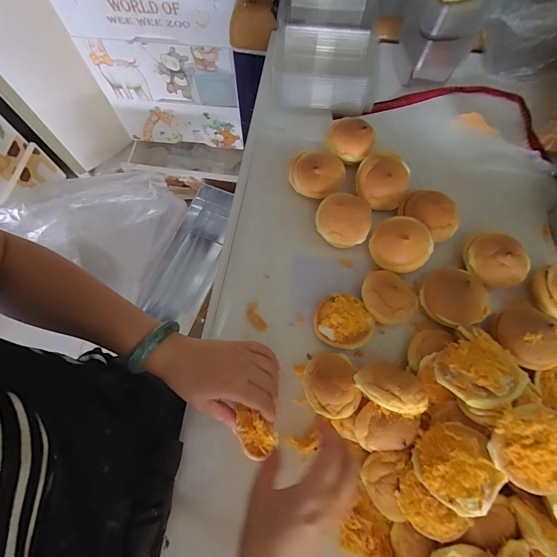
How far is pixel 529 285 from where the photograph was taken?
0.460 metres

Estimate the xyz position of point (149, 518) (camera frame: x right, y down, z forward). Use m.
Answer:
(-0.121, 0.226, 0.291)

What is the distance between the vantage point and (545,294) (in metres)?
0.431

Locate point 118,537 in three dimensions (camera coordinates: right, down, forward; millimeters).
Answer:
(-133, 216, 257)

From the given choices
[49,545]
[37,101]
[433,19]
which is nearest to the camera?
[49,545]

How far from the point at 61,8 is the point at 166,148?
2.170ft

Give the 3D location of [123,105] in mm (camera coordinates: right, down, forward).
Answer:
(-632, -705, 1258)

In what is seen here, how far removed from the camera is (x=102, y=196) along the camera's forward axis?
94.9 cm

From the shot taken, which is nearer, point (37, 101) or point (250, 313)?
point (250, 313)

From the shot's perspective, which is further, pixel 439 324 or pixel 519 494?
pixel 439 324

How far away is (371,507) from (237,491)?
167mm

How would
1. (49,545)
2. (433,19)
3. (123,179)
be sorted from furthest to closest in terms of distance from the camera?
(123,179), (433,19), (49,545)

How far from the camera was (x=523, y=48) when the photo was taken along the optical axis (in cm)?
54.0

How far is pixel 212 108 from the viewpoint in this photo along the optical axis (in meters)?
1.240

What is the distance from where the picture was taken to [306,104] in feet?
1.835

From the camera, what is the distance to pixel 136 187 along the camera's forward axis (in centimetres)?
99.0

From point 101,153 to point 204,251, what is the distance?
767mm

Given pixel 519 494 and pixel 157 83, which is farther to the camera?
pixel 157 83

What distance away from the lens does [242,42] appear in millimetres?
715

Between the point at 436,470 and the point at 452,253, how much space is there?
0.312 metres

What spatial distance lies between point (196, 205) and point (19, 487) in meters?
1.517

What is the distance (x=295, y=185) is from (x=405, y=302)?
249mm

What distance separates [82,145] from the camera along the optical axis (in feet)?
5.248
